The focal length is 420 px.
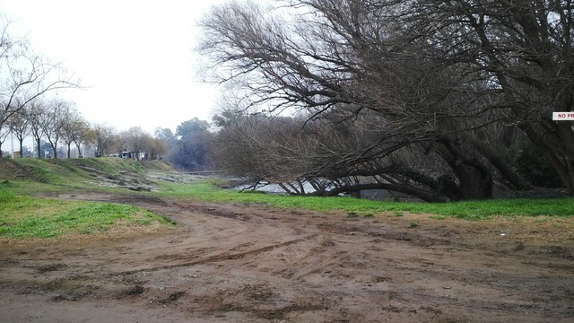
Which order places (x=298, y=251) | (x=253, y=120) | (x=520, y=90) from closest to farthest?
(x=298, y=251), (x=520, y=90), (x=253, y=120)

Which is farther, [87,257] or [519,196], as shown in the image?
[519,196]

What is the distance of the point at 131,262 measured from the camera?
299 inches

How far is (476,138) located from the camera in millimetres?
18359

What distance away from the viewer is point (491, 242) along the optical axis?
8.15m

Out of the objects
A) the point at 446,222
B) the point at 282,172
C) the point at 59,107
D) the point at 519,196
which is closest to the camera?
the point at 446,222

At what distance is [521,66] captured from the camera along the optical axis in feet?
45.1

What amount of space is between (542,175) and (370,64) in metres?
11.7

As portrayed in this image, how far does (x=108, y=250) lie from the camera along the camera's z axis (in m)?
8.80

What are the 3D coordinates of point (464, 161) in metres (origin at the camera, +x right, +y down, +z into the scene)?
(8.12, 0.02, 19.30)

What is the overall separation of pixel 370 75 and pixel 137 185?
2995 cm

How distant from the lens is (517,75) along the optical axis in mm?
12531

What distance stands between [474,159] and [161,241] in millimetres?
14956

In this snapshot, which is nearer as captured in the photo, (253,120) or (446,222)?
(446,222)

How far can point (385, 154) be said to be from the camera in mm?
20141

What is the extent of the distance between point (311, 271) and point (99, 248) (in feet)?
16.6

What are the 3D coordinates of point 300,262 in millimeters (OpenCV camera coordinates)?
(224, 1734, 7238)

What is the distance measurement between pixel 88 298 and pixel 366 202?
494 inches

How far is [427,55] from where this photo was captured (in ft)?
42.2

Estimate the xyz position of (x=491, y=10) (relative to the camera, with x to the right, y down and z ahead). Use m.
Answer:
(5.69, -4.20, 11.70)

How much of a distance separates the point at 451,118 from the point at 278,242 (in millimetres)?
10213

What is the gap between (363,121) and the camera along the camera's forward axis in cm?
1939

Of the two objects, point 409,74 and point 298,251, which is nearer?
point 298,251
